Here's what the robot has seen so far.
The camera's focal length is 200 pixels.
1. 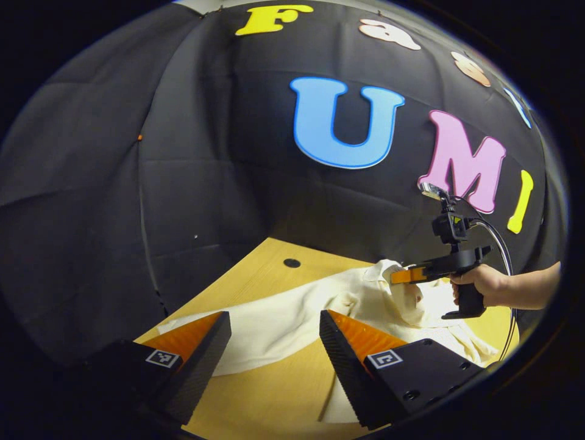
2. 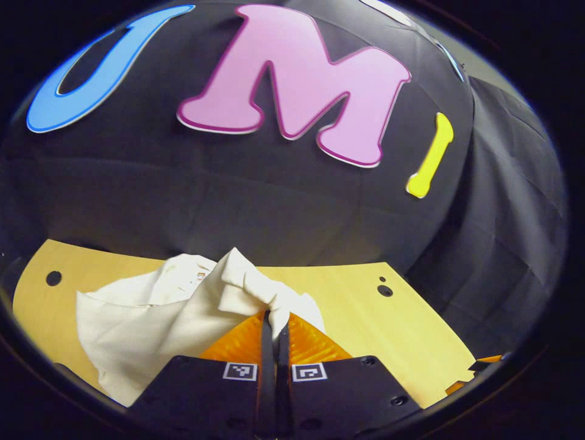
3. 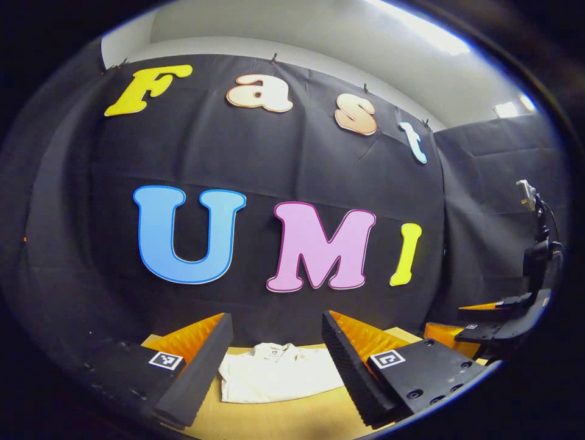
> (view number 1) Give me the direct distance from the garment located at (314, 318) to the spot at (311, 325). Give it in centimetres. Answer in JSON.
{"result_cm": 2.2}
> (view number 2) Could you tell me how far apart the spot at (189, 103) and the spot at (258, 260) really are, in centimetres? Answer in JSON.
{"result_cm": 37.9}
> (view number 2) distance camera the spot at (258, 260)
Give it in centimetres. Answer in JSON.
{"result_cm": 43.3}
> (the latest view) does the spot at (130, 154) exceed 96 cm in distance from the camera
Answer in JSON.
{"result": false}
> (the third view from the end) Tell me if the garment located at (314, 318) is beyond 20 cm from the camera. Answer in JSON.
{"result": true}
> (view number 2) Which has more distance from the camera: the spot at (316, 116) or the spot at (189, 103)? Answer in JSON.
{"result": "spot at (316, 116)"}
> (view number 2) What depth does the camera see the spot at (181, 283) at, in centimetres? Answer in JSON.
{"result_cm": 31.2}
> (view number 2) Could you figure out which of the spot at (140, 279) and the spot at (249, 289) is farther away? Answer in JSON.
{"result": "spot at (140, 279)"}
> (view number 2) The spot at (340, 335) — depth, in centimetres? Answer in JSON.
{"result_cm": 32.3}
